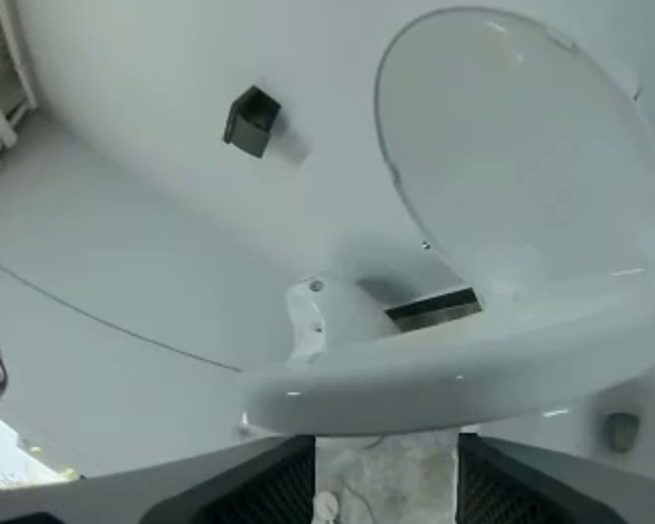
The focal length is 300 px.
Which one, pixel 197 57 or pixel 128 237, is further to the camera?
pixel 128 237

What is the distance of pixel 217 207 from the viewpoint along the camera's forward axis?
151.3 centimetres

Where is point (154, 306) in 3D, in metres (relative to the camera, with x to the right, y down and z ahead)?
(-0.926, 0.222, 1.549)

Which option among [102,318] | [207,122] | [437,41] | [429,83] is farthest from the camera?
[102,318]

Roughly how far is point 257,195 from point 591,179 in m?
1.17

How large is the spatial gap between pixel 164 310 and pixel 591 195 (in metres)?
1.78

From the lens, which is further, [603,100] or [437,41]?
[437,41]

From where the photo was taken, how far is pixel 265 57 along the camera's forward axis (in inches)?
28.55

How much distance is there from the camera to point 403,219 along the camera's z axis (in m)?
0.99

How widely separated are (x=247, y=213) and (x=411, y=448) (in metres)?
1.21

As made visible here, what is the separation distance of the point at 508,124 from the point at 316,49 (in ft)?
1.78

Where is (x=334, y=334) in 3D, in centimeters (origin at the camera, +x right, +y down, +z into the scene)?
(2.1, 25.4, 104.7)

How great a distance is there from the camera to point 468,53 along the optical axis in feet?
0.91

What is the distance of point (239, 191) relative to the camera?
1.30 m

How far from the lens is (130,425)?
1347 mm

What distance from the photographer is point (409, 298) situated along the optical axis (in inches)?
55.63

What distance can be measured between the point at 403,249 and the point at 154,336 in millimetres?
1335

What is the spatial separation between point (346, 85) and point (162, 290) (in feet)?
4.61

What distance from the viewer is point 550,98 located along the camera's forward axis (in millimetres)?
247

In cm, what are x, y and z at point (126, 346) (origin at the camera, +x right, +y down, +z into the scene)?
(-105.6, 41.7, 144.7)

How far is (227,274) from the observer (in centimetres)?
173.3

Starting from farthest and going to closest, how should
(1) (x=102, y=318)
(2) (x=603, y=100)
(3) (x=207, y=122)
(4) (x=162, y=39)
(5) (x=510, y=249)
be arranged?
(1) (x=102, y=318) > (3) (x=207, y=122) > (4) (x=162, y=39) > (5) (x=510, y=249) > (2) (x=603, y=100)

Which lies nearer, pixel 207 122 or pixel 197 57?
pixel 197 57
